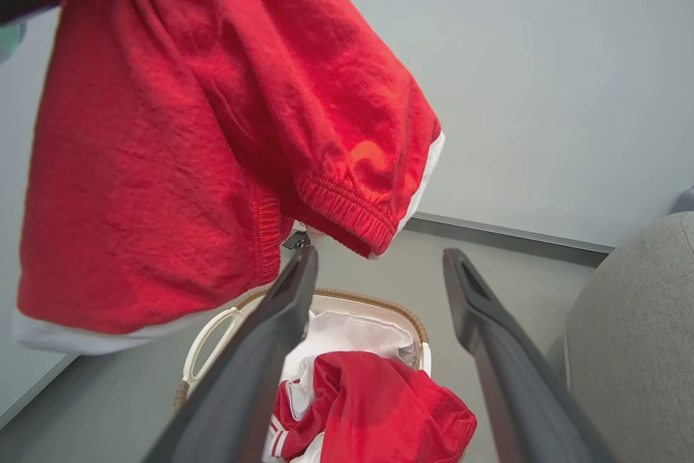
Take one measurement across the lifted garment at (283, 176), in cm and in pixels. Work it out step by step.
Real span ≈ 18.3 cm
Endpoints: (29, 176), (428, 176)
Apparent span = 428 - 29 = 399 px
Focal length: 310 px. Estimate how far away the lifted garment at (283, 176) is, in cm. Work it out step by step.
Depth = focal length * real span / apparent span = 310 * 18.3 / 399 = 14.2 cm
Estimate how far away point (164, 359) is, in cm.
57.3
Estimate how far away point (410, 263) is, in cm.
73.6
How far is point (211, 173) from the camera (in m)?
0.139
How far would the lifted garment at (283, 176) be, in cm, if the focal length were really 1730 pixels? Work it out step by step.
Depth = focal length * real span / apparent span = 1730 * 18.3 / 399 = 79.3 cm
